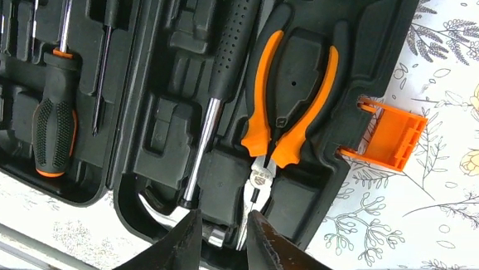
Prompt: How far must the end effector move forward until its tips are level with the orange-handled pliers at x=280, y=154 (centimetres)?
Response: 6.2 cm.

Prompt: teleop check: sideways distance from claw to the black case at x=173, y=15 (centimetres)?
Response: Left 3.2 cm.

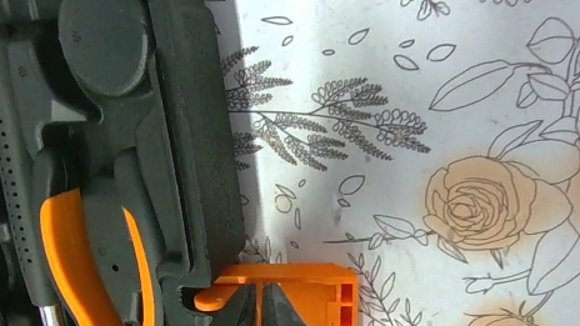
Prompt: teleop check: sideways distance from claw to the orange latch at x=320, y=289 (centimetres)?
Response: Right 1.9 cm.

